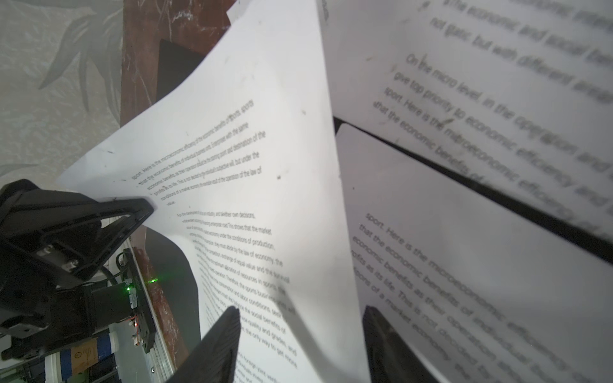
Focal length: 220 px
The separation between the fingertips and the sheet at 226,153 measures 0.08 meters.
